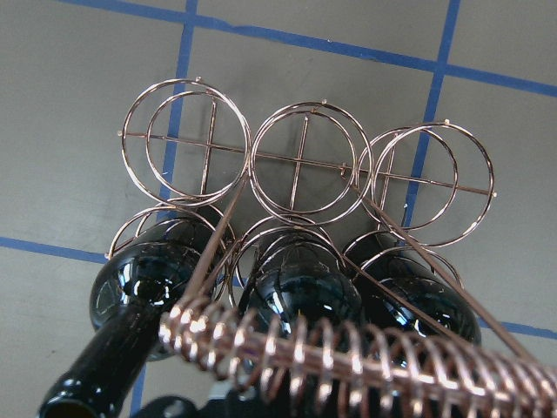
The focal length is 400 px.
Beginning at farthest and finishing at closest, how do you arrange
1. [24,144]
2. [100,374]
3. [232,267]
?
[24,144]
[232,267]
[100,374]

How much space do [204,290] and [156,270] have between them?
5.2cm

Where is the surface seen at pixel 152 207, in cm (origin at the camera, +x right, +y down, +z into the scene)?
(-12.0, 0.1, 37.0)

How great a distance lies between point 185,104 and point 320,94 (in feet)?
0.417

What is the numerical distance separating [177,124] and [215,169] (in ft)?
0.180

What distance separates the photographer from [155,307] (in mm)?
219

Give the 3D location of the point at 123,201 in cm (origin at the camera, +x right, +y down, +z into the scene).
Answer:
(-15.7, -0.4, 39.3)

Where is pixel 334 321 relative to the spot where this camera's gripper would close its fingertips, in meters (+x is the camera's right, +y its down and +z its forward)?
(0.012, -0.009, 0.018)

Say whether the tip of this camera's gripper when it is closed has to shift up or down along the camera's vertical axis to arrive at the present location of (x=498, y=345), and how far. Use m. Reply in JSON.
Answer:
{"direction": "down", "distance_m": 0.087}

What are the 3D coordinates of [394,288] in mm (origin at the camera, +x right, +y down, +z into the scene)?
(75, 55, 270)

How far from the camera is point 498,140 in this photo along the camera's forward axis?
15.26 inches

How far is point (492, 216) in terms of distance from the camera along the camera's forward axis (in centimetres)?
40.0

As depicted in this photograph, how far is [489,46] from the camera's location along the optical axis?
0.373 m

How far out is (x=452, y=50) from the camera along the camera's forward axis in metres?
0.373

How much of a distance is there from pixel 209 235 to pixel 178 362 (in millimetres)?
183

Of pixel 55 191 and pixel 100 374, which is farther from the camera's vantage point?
pixel 55 191

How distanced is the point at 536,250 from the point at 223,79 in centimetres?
35.4

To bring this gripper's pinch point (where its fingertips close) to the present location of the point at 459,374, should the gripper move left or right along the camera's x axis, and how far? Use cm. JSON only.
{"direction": "right", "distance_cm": 3.1}

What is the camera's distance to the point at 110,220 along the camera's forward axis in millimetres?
396

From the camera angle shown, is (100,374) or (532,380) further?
(100,374)

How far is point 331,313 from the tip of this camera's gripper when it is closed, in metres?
0.027

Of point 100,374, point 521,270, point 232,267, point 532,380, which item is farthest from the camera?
point 521,270

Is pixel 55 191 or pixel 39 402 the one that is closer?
pixel 55 191

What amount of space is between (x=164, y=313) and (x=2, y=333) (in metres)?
0.309

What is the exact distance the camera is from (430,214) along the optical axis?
39.8 cm

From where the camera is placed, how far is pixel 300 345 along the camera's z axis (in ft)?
0.357

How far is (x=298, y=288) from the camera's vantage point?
195mm
